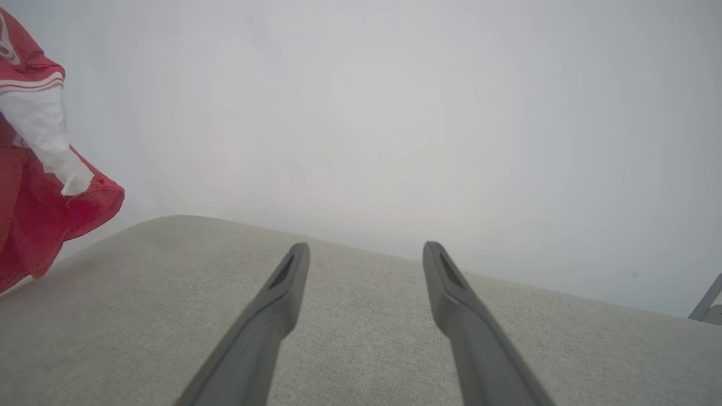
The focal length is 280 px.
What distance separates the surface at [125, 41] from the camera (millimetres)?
635 mm
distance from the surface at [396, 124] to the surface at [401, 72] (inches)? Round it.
3 in
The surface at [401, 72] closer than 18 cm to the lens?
no
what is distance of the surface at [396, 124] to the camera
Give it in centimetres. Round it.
47 cm
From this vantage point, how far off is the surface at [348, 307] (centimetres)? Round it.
31 cm
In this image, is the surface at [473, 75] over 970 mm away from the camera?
no
